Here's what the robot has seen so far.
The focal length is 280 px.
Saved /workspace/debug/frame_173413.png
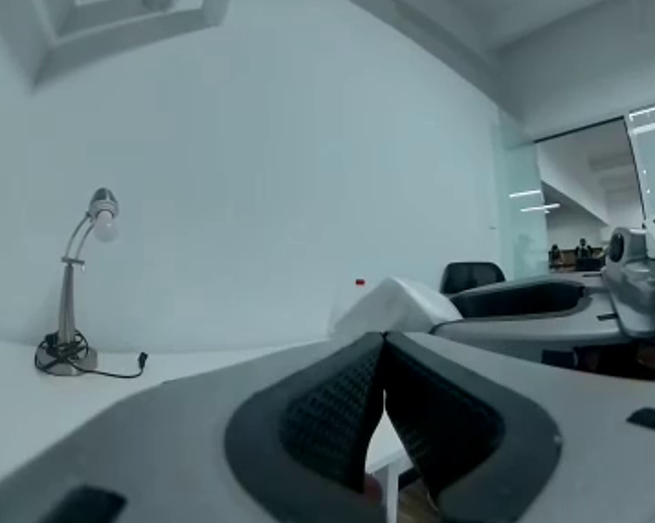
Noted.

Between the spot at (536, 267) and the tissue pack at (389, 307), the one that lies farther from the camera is the spot at (536, 267).
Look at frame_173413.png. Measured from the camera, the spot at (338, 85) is 1034 mm away.
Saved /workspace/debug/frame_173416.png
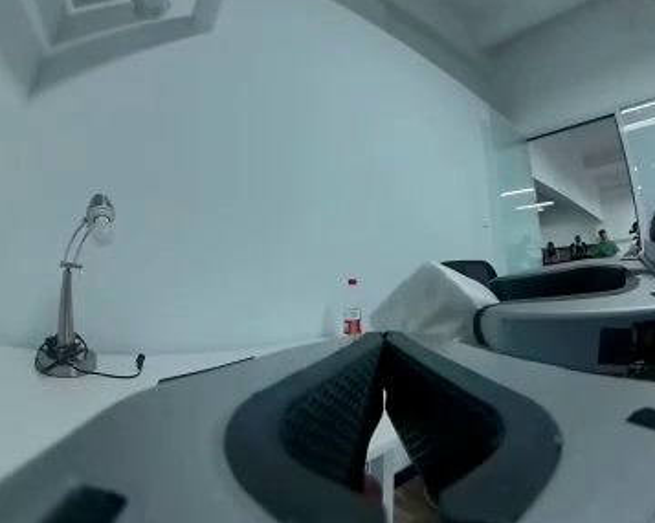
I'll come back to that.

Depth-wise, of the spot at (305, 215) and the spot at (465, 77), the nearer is the spot at (305, 215).
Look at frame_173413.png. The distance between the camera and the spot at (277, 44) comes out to 895 mm.
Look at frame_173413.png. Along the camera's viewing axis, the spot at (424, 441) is 86 mm out.
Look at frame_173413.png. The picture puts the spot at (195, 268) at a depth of 836 mm.
